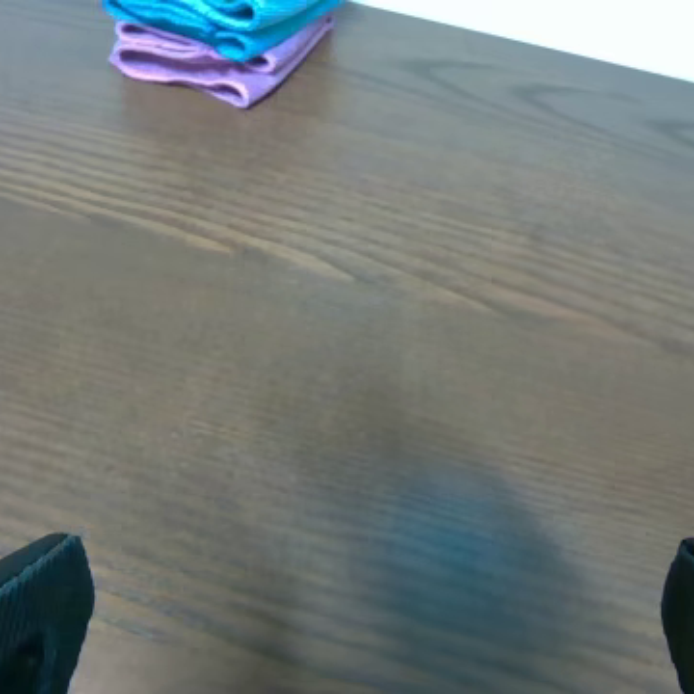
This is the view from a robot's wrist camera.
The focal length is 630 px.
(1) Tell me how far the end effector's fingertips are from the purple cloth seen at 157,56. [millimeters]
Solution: approximately 408mm
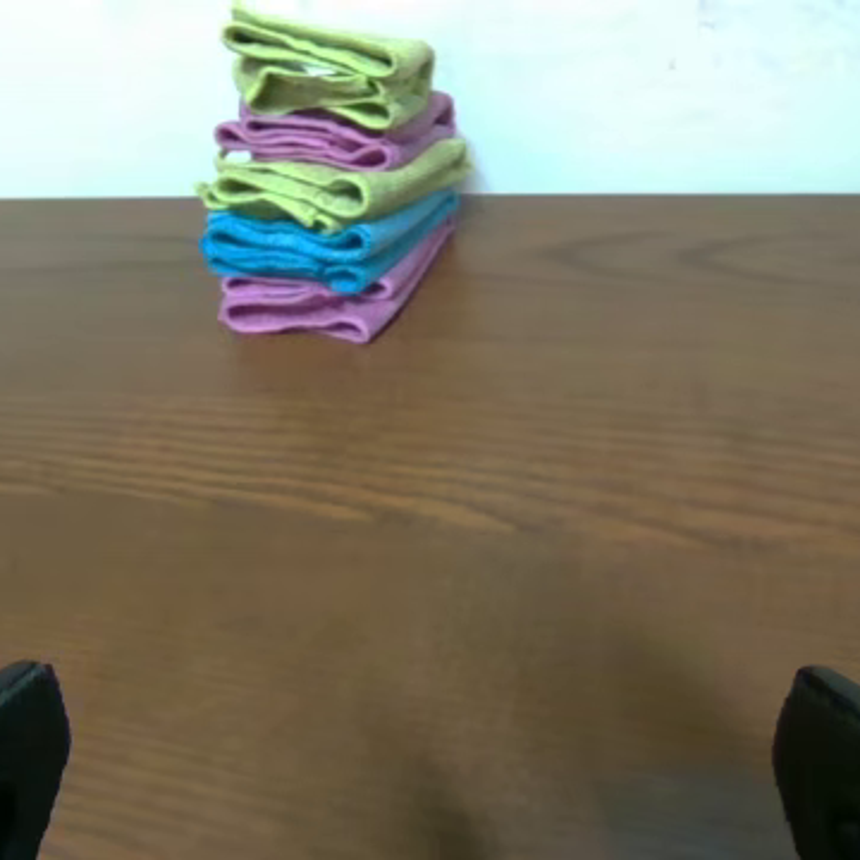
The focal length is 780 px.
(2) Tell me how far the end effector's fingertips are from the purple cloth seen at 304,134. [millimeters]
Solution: approximately 407mm
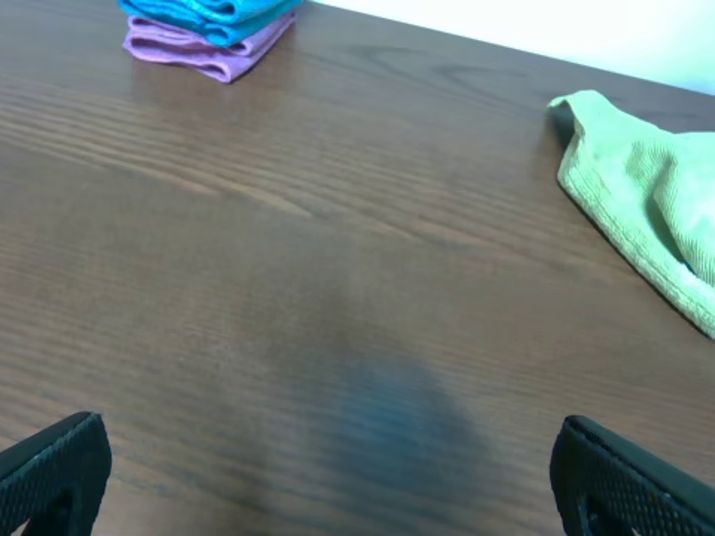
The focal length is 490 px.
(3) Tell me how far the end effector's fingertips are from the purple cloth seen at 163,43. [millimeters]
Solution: approximately 406mm
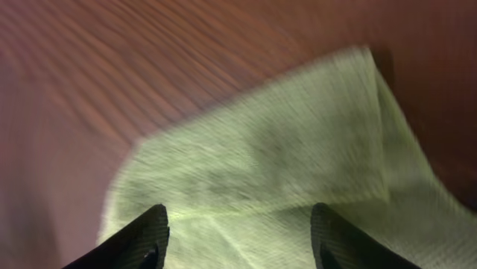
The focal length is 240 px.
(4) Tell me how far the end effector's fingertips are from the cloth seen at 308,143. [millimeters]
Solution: approximately 60mm
